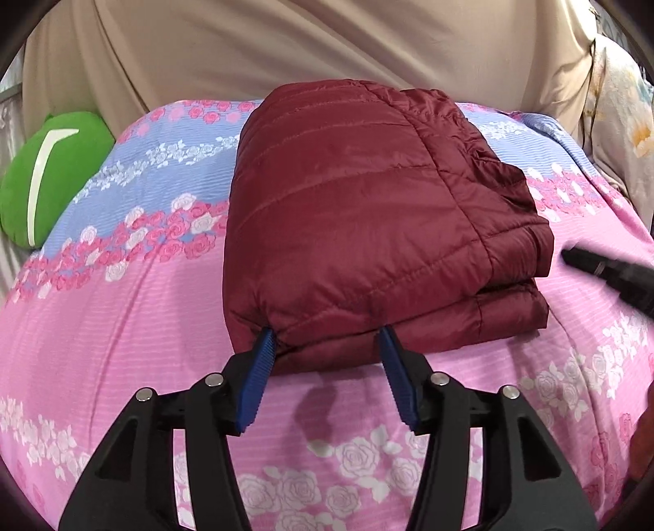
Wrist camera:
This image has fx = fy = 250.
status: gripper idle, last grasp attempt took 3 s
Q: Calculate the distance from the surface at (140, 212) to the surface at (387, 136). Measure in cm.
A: Roughly 33.2 cm in a straight line.
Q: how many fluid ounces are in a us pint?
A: 16 fluid ounces
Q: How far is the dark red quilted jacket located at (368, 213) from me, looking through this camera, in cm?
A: Its depth is about 12.1 cm.
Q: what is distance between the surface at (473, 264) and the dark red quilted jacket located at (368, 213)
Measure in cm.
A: Close to 6.0 cm.
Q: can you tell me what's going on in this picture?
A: a black gripper with blue-tipped fingers is reaching toward a folded maroon puffer jacket lying on a pink and blue floral bedspread, with a green cushion off to the left.
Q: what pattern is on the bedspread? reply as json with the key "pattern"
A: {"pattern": "floral"}
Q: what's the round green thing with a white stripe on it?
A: it looks like a round green cushion.
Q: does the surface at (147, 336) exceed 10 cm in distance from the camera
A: yes
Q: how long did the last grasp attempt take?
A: 3 s
